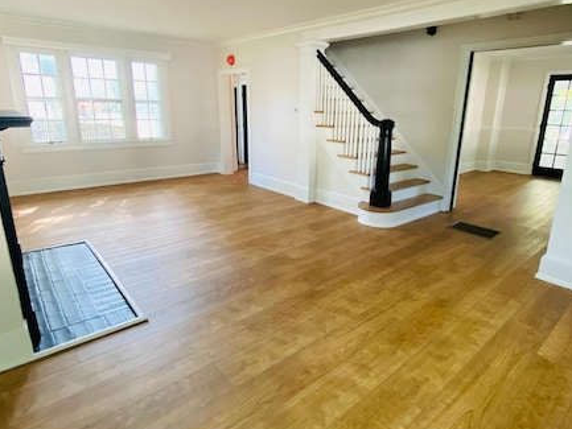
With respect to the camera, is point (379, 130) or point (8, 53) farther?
point (8, 53)

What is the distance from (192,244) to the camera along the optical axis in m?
3.66

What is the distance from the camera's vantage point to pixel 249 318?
7.93 ft

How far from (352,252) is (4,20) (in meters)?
5.64

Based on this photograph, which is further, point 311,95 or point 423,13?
point 311,95

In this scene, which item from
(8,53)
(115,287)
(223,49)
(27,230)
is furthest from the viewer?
(223,49)

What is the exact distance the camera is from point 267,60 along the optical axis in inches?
213

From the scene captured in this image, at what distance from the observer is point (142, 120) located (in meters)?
6.32

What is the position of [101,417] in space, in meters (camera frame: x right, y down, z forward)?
(-0.86, 0.95, 1.72)

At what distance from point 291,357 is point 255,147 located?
4614 mm

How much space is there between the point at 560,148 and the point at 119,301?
880 cm

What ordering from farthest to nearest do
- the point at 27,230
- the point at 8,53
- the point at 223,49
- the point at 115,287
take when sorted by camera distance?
the point at 223,49 → the point at 8,53 → the point at 27,230 → the point at 115,287

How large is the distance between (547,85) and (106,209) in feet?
29.3

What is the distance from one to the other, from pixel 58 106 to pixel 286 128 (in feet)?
11.8

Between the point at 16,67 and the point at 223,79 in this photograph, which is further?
the point at 223,79

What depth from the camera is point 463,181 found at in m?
6.73

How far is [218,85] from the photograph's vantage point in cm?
674

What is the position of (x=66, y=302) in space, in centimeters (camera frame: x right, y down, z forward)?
(-161, 64, 267)

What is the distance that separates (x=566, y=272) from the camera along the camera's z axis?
2787 mm

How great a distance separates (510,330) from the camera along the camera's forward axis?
7.40 ft

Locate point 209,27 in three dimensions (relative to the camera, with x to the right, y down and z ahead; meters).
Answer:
(-1.11, -2.78, 4.94)

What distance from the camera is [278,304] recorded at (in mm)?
2583

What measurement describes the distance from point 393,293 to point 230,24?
13.8 feet
